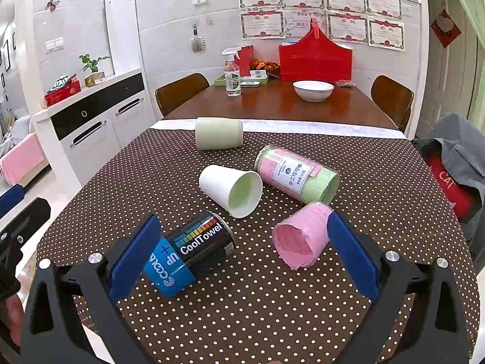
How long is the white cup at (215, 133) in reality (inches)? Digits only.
4

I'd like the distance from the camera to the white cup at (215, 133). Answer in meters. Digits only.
0.46

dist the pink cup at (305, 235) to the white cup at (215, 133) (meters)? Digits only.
0.31

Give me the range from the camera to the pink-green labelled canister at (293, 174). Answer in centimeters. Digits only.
31

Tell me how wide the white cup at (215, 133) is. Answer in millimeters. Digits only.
73

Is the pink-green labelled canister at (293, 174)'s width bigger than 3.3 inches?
Nope

